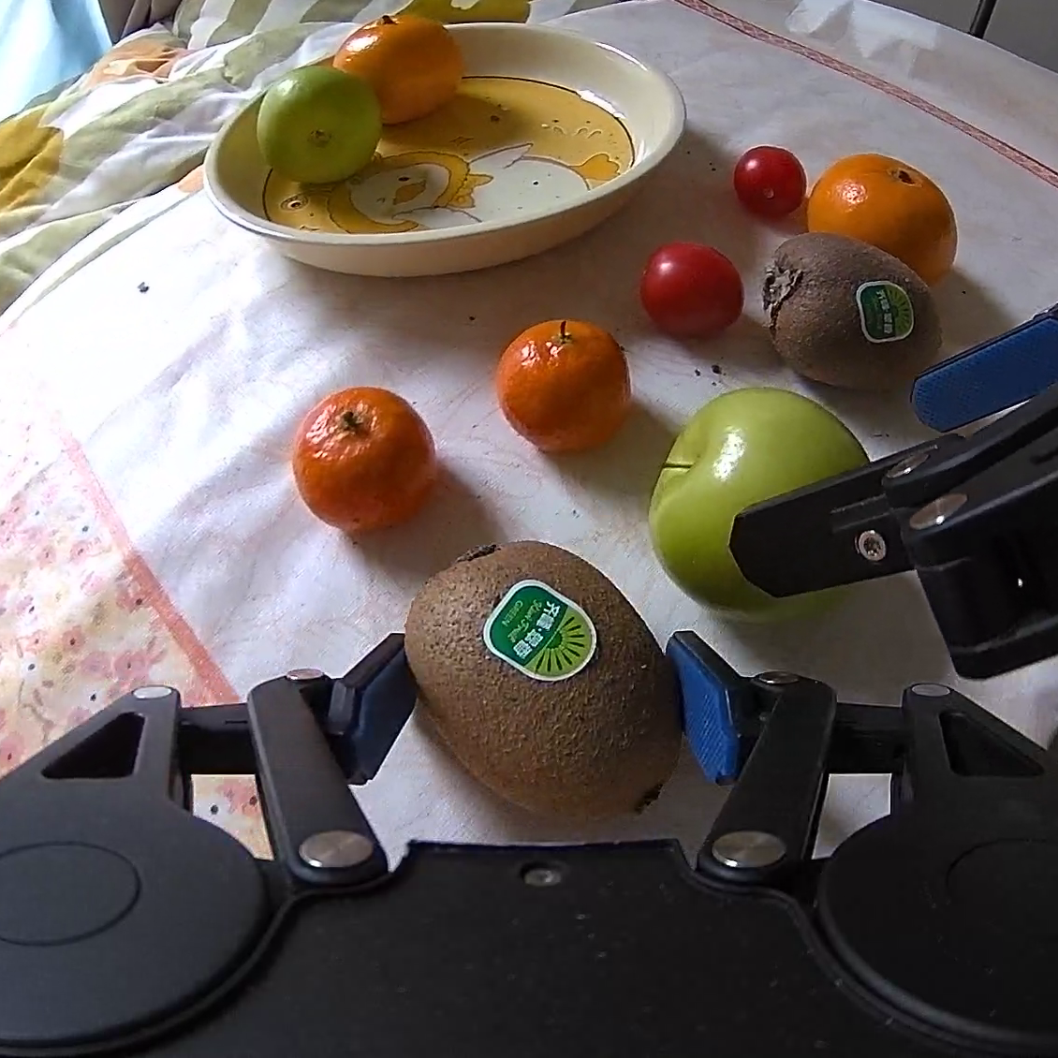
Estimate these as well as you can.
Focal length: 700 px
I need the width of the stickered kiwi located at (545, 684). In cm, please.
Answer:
about 4.7 centimeters
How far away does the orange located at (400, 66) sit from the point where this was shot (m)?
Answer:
about 0.265 meters
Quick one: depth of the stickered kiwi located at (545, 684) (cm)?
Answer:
about 12.3 centimeters
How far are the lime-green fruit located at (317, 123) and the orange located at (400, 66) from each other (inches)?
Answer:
about 2.2 inches
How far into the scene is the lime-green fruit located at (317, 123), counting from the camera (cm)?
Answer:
about 23.9 centimeters
